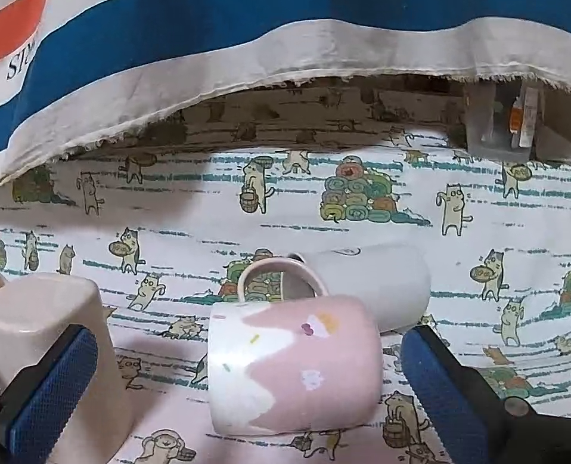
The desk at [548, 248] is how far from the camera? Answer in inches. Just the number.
12.9
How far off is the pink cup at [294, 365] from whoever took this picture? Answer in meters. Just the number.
0.176
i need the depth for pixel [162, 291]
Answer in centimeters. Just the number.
37.9
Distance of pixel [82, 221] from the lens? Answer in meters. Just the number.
0.389
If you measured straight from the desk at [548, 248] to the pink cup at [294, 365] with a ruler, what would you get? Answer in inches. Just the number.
12.8
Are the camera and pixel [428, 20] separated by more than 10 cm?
yep
